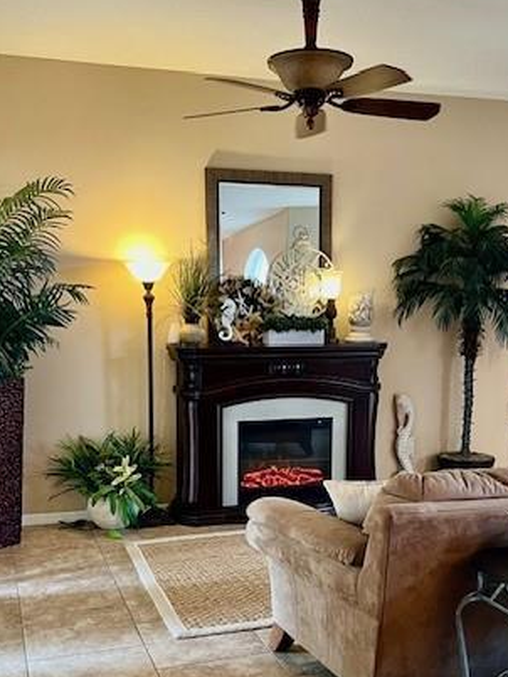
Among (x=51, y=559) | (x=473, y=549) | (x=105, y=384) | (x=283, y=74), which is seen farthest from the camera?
(x=105, y=384)

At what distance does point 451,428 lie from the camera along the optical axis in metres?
6.40

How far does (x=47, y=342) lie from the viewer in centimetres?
539

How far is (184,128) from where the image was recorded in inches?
224

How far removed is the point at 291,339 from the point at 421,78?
6.61 feet

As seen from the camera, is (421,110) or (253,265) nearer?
(421,110)

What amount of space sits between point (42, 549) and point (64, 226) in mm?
2112

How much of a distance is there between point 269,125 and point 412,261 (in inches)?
57.1

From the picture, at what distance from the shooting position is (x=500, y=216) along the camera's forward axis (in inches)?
250

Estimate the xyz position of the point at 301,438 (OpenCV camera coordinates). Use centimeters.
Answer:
(35, 73, 582)

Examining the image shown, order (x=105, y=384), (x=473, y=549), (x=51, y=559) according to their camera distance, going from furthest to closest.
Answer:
(x=105, y=384) → (x=51, y=559) → (x=473, y=549)

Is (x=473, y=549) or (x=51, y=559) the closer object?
(x=473, y=549)

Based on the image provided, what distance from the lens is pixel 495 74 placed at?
5.67 meters

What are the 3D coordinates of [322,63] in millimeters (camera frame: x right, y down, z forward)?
(289, -1159, 3550)

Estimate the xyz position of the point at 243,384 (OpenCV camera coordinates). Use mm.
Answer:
(-75, 319, 5538)

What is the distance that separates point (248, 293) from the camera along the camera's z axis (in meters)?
5.71

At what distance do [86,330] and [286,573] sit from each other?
9.23 ft

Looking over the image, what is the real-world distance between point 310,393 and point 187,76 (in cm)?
231

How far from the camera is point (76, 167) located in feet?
18.0

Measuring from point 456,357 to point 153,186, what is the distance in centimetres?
269

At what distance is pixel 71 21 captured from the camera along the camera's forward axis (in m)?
4.59

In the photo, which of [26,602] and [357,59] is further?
[357,59]

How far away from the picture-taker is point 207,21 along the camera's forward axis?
4.55 metres
